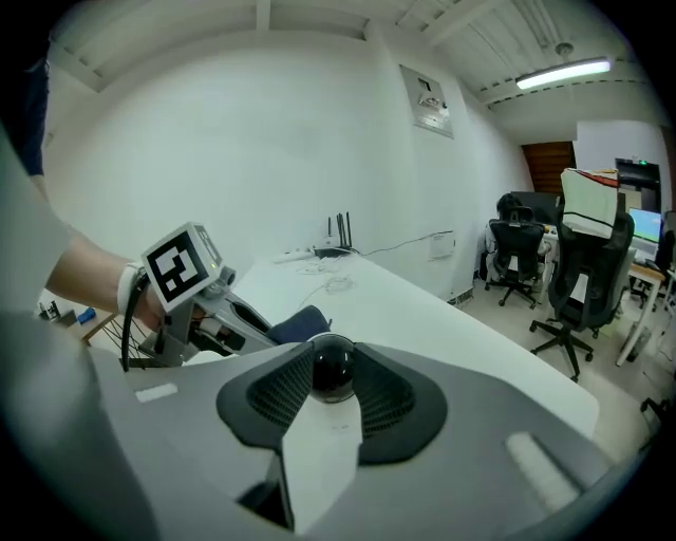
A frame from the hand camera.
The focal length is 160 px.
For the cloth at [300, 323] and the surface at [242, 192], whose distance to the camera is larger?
The farther one is the surface at [242, 192].

